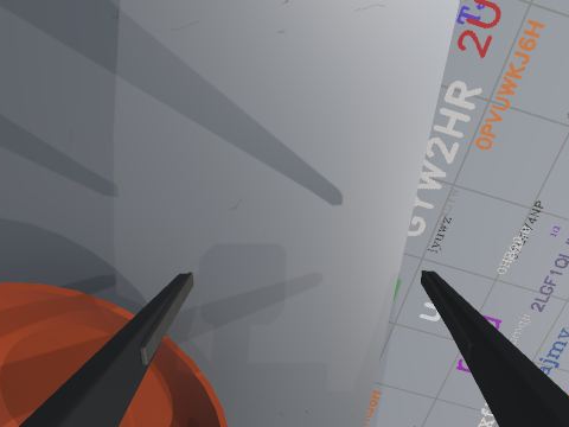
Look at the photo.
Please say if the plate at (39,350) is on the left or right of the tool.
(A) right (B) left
B
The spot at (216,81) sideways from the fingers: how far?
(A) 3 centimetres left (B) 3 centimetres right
A
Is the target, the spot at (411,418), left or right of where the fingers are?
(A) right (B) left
A
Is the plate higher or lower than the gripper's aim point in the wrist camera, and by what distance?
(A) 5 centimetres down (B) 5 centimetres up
A
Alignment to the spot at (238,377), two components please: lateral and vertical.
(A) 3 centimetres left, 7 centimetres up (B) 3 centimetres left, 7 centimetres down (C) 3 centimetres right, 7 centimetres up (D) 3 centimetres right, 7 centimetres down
B
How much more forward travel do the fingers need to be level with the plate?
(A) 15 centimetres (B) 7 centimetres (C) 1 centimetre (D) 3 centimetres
D
